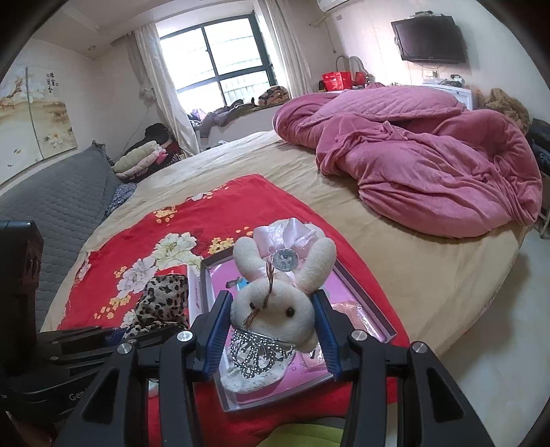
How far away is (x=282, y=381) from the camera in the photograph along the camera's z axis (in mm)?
221

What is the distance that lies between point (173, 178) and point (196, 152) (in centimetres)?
116.6

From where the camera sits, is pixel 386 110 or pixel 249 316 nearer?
pixel 249 316

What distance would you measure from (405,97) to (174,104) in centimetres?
247.4

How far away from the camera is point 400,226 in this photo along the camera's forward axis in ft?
1.276

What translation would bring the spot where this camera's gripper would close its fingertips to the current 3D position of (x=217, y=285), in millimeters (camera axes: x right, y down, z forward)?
(-108, 50, 257)

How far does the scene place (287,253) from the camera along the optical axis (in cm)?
12.7

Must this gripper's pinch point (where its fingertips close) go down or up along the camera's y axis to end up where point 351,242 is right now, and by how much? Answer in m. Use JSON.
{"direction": "up", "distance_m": 0.032}

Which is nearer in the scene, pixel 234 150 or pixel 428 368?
pixel 428 368

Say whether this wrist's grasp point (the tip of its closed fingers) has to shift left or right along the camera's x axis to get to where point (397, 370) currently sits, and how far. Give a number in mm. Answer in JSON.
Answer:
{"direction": "right", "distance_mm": 47}

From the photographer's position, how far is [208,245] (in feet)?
1.695

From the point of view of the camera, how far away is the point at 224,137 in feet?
8.734

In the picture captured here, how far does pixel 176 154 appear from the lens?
1855mm

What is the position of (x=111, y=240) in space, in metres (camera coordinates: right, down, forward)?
(-0.659, -0.001, 0.676)

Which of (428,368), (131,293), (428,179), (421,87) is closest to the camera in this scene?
(428,368)

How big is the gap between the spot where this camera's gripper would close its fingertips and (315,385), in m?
0.142

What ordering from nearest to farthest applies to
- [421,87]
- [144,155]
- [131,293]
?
[131,293] < [421,87] < [144,155]

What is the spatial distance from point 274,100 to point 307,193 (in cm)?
270.7

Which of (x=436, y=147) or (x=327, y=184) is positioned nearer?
(x=436, y=147)

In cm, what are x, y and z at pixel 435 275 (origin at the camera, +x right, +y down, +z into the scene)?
(27.6, 6.0, 27.6)

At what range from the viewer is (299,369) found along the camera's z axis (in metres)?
0.229

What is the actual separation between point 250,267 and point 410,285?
0.287 meters

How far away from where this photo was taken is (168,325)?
0.146m

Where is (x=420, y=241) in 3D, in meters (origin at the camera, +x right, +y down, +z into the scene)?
(0.290, 0.002, 0.340)

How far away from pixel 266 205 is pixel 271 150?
0.664m

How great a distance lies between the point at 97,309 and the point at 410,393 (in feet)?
2.143

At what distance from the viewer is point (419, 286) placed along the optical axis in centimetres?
27.4
